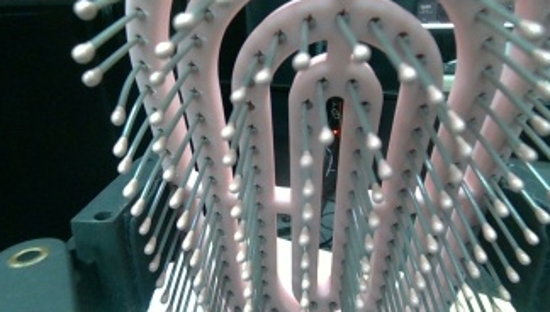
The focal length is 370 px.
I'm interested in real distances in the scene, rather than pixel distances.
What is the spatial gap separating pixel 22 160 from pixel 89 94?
283mm

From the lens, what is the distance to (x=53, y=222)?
3.589 ft

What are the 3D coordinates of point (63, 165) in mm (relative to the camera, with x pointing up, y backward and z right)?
(-28, -1103, -619)

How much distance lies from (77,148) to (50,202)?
0.578 feet

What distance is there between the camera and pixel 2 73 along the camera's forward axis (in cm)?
90.9

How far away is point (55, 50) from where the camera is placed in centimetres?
103.3

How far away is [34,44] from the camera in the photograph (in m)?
0.97

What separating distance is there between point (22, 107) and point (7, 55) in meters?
0.13

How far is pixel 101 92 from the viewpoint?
1.21m

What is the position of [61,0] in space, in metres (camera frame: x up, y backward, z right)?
(0.405, -0.986, -0.555)

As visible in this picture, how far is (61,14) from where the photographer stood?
102.4 cm

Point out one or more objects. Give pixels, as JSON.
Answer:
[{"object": "pink hairbrush", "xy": [330, 170]}]

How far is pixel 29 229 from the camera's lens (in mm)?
1033

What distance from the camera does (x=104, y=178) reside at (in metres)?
1.25

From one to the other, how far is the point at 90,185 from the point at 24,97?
34.0cm
